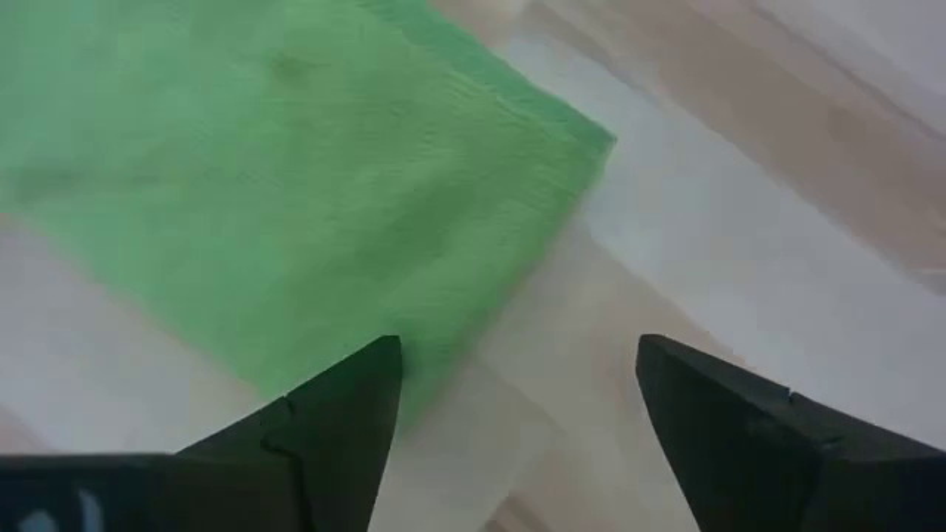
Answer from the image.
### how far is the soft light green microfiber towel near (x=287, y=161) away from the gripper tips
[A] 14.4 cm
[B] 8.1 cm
[B] 8.1 cm

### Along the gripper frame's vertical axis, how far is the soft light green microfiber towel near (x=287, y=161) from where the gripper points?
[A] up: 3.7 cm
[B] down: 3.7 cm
[A] up: 3.7 cm

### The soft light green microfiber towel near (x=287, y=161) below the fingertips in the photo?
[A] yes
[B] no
[B] no

